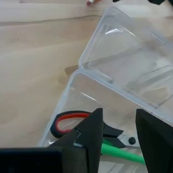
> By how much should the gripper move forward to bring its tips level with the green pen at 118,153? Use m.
0.071 meters
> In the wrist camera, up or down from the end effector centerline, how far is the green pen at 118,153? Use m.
down: 0.099 meters
